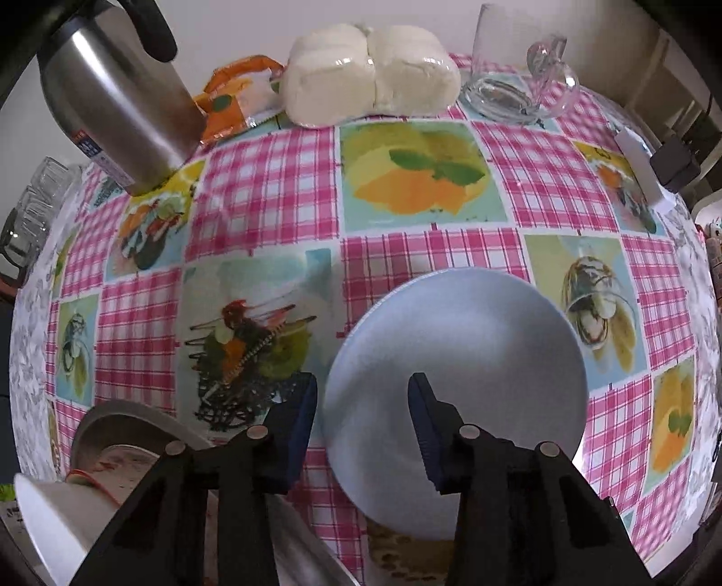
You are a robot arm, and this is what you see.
Prompt: Ranking the spot at pixel <432, 446> and the spot at pixel <340, 288> by distance from the camera, which comes out farther? Tell me briefly.
Response: The spot at pixel <340, 288>, I'd say.

Prompt: How far back from the lens is the spot at pixel <410, 76> (cm)? Tell me briefly.
Response: 15.2 centimetres.

Prompt: please estimate depth for the spot at pixel <474, 303>
I need it in cm. Tell me briefly.
Response: 11.9 centimetres, roughly.

Prompt: How far is the spot at pixel <297, 406> from where the picture was taken (cm)? Tell me briefly.
Response: 9.2 centimetres.

Prompt: Along the viewing direction, how far away is the spot at pixel <347, 363> (cm)? Tell me briefly.
Response: About 10.4 centimetres from the camera.

